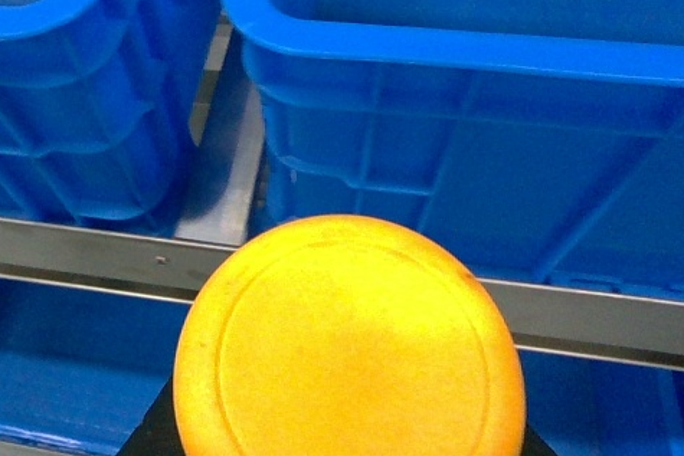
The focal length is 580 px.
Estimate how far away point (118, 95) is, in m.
0.229
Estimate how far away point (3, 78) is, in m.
0.207
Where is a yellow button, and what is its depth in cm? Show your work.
Pixel: (349, 373)
Opposite edges: (174, 370), (522, 370)
Span in the image = 522 − 174 = 348 px
Physical span ≈ 4.0 cm
Depth = focal length × physical span ÷ span in the image = 580 × 4.0 ÷ 348 = 6.7 cm
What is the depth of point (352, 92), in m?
0.180
